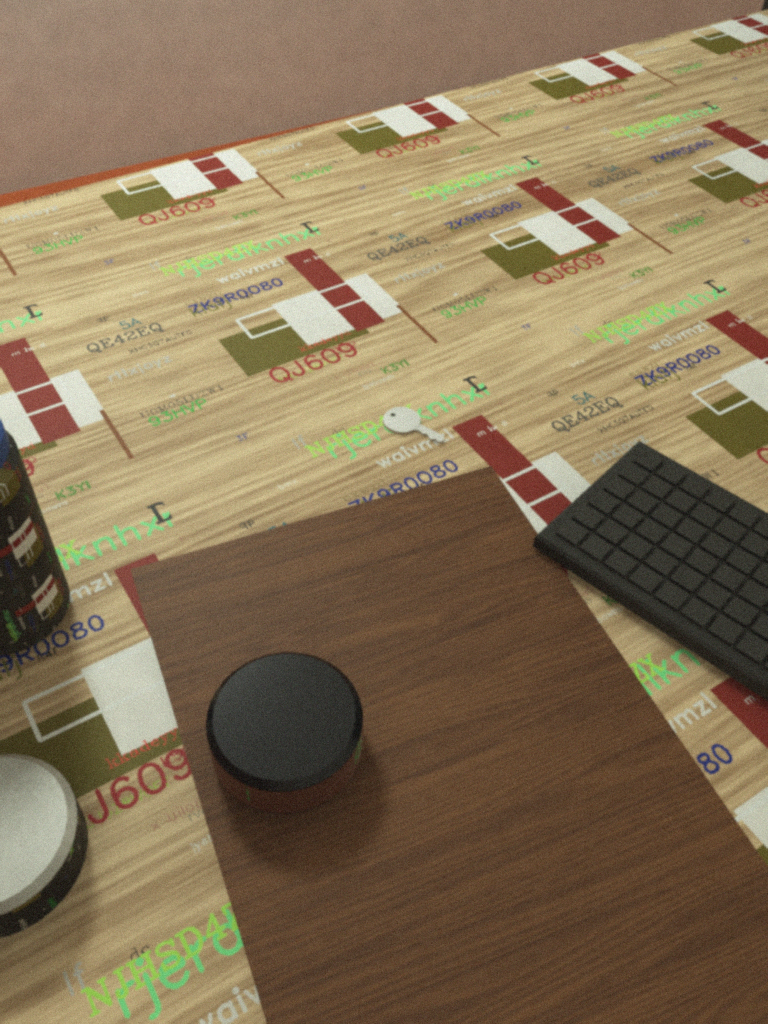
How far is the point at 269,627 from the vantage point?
583 millimetres

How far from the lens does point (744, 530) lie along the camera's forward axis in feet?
2.05

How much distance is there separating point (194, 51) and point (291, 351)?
214.9cm

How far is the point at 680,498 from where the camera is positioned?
64.4 centimetres

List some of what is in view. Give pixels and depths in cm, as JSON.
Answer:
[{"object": "key", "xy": [408, 423], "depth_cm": 71.1}]

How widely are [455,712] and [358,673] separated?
0.06 meters

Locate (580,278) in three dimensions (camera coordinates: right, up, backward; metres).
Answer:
(0.180, 0.214, -0.853)

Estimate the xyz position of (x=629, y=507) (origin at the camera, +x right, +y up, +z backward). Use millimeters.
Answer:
(168, 3, -637)

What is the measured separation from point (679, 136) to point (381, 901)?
0.91 metres

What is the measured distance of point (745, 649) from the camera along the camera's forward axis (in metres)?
0.56

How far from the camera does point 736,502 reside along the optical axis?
647 millimetres

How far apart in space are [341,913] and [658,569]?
0.952ft

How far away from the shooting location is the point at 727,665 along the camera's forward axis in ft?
1.84

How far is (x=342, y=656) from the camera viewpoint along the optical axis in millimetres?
570

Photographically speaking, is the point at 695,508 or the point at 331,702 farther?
the point at 695,508

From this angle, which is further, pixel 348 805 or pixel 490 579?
pixel 490 579

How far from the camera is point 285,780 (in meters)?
0.48

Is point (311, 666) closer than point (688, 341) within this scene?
Yes
